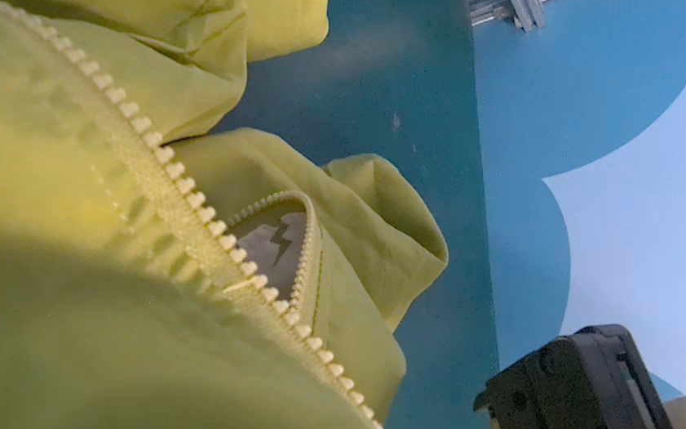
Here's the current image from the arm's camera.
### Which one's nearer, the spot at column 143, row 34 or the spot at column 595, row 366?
The spot at column 595, row 366

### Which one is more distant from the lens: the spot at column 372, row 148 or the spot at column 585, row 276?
The spot at column 585, row 276

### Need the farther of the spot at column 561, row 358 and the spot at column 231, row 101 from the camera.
The spot at column 231, row 101

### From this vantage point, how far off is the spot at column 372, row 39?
Approx. 0.497 metres

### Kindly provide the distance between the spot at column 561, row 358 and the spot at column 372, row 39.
Approx. 0.395 metres

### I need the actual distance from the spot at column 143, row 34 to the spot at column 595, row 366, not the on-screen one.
Approx. 0.205 metres

